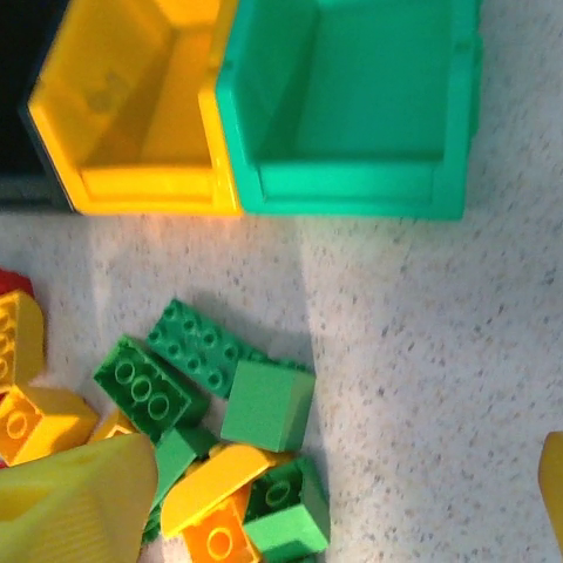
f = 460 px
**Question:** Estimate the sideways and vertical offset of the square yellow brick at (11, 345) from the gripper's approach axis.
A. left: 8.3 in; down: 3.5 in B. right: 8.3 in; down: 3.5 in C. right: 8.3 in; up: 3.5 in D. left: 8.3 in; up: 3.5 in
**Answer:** A.

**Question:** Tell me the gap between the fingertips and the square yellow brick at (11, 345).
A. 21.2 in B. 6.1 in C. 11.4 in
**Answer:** C.

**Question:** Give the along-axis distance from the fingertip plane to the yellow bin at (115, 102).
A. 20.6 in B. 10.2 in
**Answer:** B.

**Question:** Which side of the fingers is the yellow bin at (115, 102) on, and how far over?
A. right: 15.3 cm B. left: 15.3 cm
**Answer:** B.

